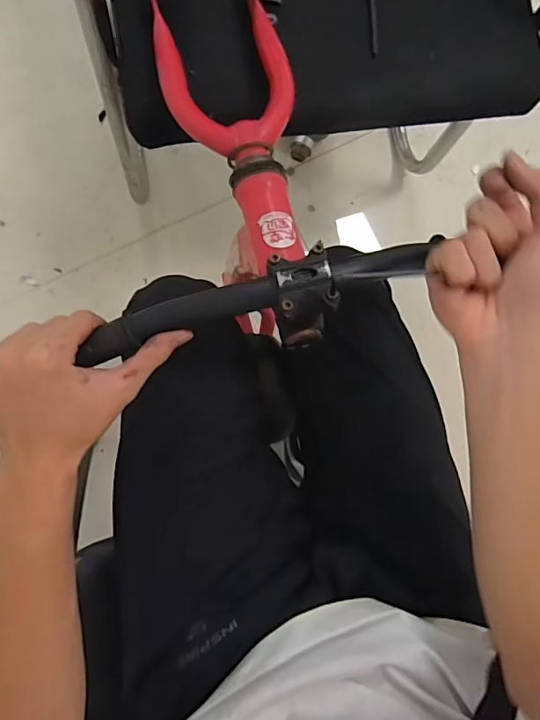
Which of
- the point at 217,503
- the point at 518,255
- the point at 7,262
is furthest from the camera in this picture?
the point at 7,262

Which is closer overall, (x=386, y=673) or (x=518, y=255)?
(x=518, y=255)

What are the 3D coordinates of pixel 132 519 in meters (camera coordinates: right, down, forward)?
(-0.121, 0.139, 0.460)

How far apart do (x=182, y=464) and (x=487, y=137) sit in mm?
983

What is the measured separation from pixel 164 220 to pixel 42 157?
0.26 meters

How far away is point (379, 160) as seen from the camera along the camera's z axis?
970 millimetres

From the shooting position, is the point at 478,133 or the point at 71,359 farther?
the point at 478,133

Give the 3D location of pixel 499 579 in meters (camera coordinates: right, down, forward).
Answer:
(0.155, 0.146, 0.344)

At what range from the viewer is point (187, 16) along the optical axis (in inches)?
18.56

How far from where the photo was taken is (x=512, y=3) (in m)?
0.52

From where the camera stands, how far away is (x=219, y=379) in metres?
0.48

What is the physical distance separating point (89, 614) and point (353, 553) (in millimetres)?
236

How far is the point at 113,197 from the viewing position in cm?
90.9

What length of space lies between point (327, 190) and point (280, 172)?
58.3 cm

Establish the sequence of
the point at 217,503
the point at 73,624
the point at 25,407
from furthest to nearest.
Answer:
the point at 217,503 → the point at 73,624 → the point at 25,407

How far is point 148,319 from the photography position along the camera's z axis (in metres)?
0.36

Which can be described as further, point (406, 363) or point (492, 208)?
point (406, 363)

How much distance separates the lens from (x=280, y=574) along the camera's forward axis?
45.5 cm

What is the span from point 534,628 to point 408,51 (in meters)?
0.54

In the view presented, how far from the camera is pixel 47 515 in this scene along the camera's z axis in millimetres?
339

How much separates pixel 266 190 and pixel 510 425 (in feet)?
0.85

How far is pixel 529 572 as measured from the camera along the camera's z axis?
1.066 ft

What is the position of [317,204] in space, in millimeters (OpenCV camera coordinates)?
(96, -312, 956)
